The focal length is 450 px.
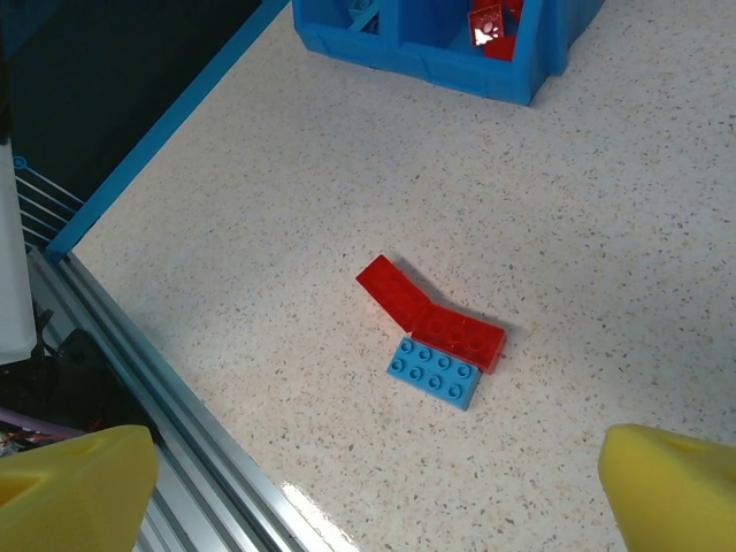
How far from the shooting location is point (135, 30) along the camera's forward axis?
0.62 metres

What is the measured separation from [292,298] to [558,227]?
0.806 ft

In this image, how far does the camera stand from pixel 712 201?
1.078 feet

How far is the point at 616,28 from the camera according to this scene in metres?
0.43

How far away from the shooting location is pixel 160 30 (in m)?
0.65

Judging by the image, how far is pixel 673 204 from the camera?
33.8 centimetres

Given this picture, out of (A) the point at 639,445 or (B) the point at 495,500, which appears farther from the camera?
(B) the point at 495,500

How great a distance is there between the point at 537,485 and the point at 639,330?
0.13 metres

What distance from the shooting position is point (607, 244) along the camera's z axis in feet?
1.13

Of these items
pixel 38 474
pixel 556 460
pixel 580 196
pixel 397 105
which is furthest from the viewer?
pixel 397 105

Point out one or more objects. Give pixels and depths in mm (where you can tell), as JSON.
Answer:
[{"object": "bin", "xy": [460, 46]}, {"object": "blue brick", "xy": [435, 372], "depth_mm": 332}]

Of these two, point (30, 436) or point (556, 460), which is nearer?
point (556, 460)

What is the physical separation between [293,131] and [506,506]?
450 millimetres

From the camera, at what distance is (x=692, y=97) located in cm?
36.9

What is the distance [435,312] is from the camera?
350 mm

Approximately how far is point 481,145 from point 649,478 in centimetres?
39.2

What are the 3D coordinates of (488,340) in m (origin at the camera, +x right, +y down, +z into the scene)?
(0.086, 0.044, 0.325)

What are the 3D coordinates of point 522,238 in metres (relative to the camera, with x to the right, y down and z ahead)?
(0.127, -0.035, 0.373)
